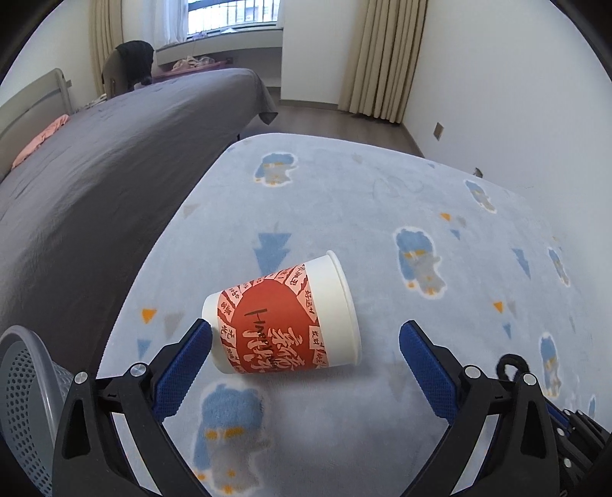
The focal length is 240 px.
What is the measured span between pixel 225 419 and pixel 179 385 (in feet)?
0.26

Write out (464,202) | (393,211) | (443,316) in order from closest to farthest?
1. (443,316)
2. (393,211)
3. (464,202)

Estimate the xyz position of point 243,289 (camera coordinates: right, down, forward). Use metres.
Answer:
(-0.036, 0.019, 0.128)

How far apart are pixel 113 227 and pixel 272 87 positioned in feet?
7.83

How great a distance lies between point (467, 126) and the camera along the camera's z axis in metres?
0.76

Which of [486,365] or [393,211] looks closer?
[486,365]

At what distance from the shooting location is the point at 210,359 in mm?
147

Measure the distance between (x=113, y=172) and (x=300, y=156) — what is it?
0.40m

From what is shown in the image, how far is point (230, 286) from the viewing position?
18.6cm

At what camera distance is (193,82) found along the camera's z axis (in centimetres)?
67.9

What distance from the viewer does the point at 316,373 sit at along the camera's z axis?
14.9 centimetres

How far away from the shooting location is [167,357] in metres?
0.07

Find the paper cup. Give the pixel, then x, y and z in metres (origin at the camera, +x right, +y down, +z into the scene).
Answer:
(285, 325), at (-0.010, 0.033, 0.110)

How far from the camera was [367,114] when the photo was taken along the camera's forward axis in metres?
1.61

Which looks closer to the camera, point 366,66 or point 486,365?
point 486,365

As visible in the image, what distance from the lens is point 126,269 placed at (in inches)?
17.15

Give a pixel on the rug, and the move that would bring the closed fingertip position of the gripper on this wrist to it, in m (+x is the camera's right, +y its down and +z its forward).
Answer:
(382, 215), offset (0.087, -0.081, 0.124)

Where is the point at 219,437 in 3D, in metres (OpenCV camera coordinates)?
(-0.058, 0.121, 0.113)

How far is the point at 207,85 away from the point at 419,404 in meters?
1.01
